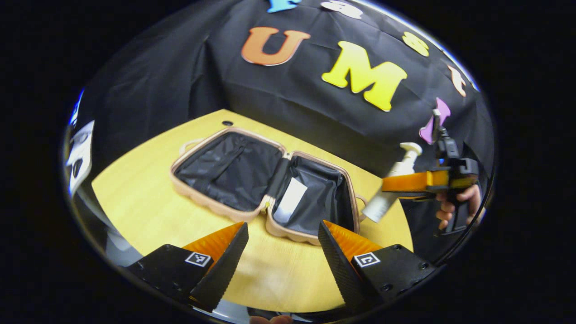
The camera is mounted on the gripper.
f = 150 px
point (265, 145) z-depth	17.5 in
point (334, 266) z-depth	3.0 in
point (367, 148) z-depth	25.1 in
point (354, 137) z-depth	24.3 in
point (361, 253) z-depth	2.9 in
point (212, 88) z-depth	22.6 in
